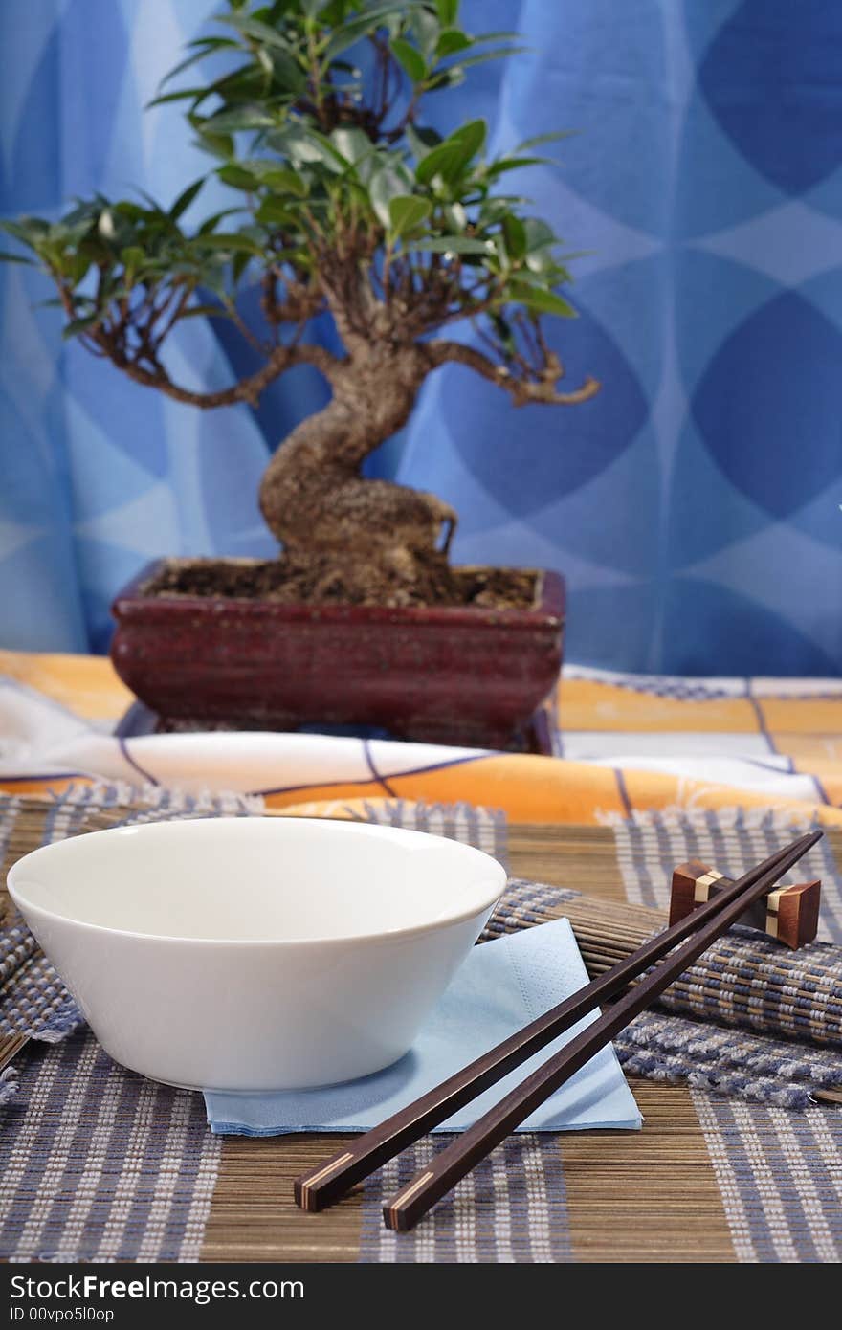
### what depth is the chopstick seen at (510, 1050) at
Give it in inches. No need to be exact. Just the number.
22

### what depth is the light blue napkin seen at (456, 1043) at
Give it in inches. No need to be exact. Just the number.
24

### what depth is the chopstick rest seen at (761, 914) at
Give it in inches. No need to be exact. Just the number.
26

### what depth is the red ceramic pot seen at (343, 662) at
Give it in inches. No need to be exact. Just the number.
44

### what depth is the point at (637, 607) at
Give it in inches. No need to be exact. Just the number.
59

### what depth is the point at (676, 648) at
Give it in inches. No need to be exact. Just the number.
59

